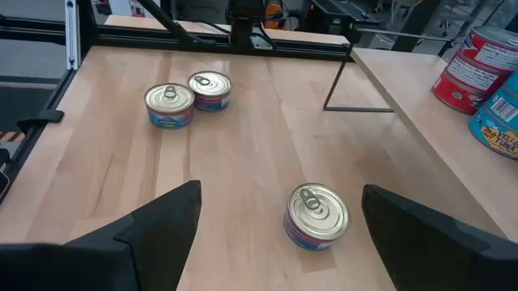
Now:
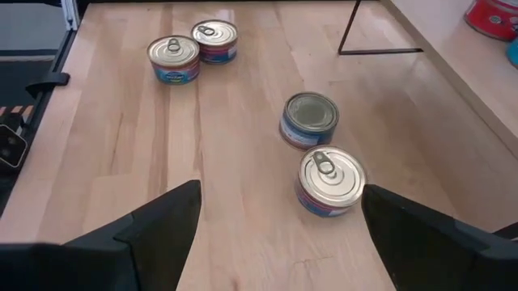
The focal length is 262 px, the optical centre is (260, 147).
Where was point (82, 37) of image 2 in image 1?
[81, 77]
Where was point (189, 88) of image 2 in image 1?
[181, 133]
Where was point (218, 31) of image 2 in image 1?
[213, 81]
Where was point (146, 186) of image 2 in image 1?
hidden
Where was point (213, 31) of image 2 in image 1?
[208, 82]
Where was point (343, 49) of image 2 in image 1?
[328, 105]
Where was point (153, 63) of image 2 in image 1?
[149, 108]
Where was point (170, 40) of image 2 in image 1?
[167, 87]
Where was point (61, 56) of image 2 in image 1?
[58, 94]
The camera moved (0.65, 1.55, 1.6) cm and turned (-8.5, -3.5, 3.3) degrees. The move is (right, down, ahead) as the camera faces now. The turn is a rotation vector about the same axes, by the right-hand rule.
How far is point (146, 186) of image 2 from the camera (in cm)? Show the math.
In image 1: hidden, so can't triangulate
Estimated depth ≈ 33.6 cm
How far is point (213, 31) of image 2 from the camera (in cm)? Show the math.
In image 1: (208, 82)
Lens distortion: small
With the camera's turn undone = (208, 82) rotated by (8.5, 3.5, -3.3) degrees = (217, 43)
Shift in y = 43 - 31 = 12 px
Pixels from centre = 43 - 147 = -104 px
Depth = (focal length · move down - pixels from centre · move ahead) / shift = (262 · 1.55 - (-104) · 1.6) / 12 = (406.1 - (-166.4)) / 12 = 572.5 / 12 = 47.7 cm
